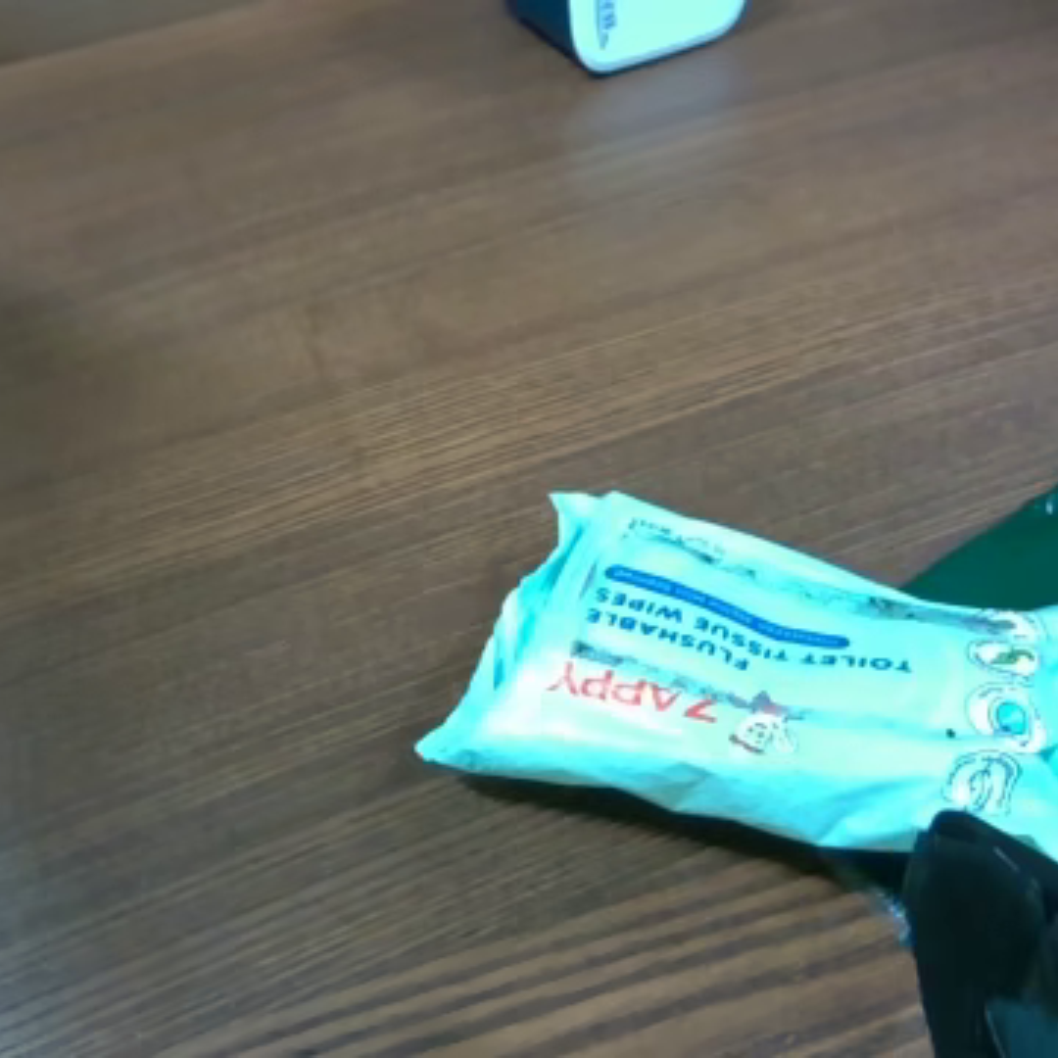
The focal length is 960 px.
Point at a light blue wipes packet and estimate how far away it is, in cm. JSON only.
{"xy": [712, 677], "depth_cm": 18.3}
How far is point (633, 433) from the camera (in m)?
0.274
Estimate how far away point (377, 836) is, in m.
0.205
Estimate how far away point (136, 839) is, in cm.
21.1
